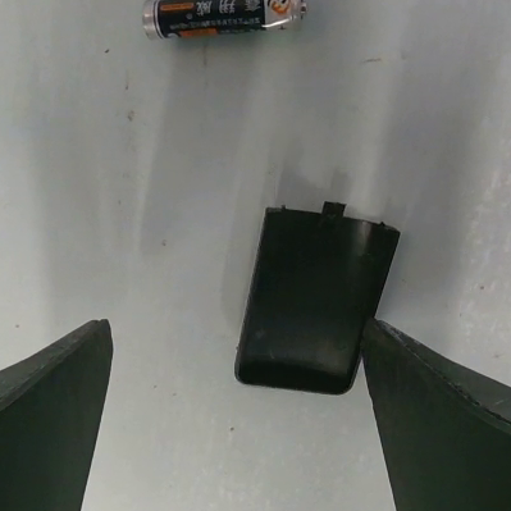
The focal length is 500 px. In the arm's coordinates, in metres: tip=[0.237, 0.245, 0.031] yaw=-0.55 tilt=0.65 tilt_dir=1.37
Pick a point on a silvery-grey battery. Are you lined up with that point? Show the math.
Silvery-grey battery: at (243, 12)
Going straight down, the gripper lands at: (241, 324)
Offset right in the image ≈ 0.002 m
Offset up in the image ≈ 0.087 m
Image right, in the arm's axes = (cos(yaw), sin(yaw)) = (cos(-0.55), sin(-0.55)) = (0.853, -0.523)
Image up, in the arm's axes = (-sin(yaw), cos(yaw)) = (0.523, 0.853)
Move = offset right × image right + offset up × image up = 0.002 × (0.853, -0.523) + 0.087 × (0.523, 0.853) = (0.047, 0.073) m
Goal = tip + move = (0.237, 0.245) + (0.047, 0.073) = (0.284, 0.318) m
Distance to move = √(0.047² + 0.073²) = 0.087 m
Lined up (within 0.02 m)? 0.087 ≥ 0.02, so no
